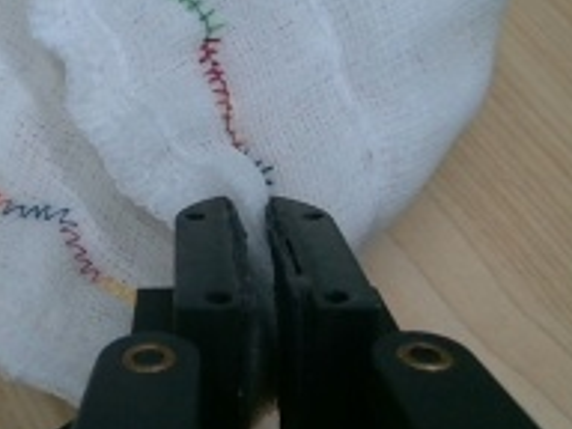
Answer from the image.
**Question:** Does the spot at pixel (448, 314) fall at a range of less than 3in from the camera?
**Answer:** No

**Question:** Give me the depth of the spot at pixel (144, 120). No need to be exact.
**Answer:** Approximately 4in

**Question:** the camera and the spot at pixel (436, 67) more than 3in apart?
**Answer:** Yes

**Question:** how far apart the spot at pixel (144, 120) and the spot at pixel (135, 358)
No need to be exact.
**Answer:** Approximately 2in

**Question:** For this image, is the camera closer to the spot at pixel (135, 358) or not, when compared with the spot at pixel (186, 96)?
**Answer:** Yes

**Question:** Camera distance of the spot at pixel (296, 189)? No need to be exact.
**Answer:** Approximately 4in

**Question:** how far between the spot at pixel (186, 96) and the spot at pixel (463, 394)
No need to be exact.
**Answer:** Approximately 3in

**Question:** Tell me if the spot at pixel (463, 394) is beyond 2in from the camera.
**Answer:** Yes

